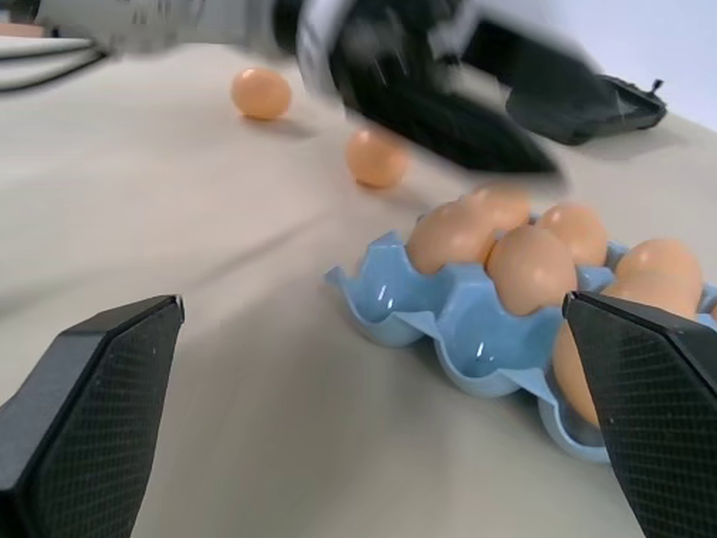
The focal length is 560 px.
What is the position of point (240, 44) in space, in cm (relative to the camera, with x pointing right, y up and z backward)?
(-5.6, 10.6, -26.1)

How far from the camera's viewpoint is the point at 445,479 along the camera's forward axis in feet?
0.670

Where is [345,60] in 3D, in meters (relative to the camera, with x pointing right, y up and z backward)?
(-0.005, 0.080, -0.214)

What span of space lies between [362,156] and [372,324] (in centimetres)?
16.2

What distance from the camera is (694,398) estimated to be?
0.223 feet

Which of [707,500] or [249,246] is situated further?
[249,246]

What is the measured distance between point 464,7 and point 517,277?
0.113 m

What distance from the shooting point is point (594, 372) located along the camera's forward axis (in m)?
0.096

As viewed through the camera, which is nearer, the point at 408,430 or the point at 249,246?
the point at 408,430

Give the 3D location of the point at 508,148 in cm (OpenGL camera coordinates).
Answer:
(5.4, 4.3, -20.1)

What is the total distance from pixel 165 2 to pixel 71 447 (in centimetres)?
21.4

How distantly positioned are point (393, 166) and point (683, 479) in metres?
0.327

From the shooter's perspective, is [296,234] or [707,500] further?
[296,234]

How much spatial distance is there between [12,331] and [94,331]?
190 millimetres

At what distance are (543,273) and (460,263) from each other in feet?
0.113

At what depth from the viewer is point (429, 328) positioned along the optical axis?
23.3 centimetres

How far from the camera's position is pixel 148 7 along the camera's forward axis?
224mm

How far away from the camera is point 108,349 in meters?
0.071

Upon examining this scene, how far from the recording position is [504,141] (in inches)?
7.89

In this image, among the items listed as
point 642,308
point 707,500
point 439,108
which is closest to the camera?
point 707,500

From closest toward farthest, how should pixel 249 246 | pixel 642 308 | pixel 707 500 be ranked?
pixel 707 500
pixel 642 308
pixel 249 246

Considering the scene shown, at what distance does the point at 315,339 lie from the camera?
257mm

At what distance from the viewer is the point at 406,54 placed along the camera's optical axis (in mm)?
207
